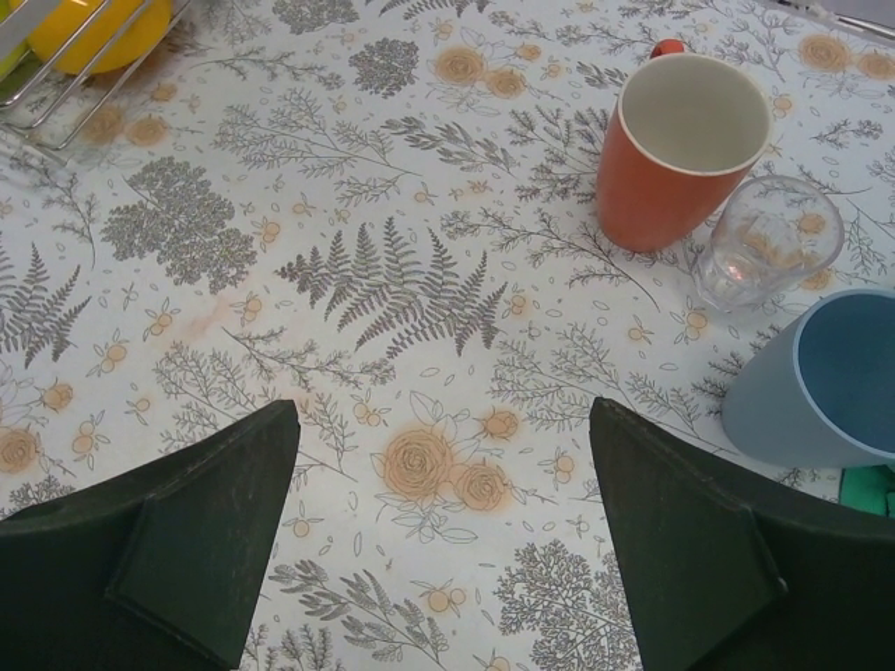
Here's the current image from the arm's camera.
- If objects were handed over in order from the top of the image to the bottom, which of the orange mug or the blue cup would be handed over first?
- the orange mug
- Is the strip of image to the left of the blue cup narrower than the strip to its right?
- no
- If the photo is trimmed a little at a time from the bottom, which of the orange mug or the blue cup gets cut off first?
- the blue cup
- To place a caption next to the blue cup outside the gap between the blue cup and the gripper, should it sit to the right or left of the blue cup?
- right
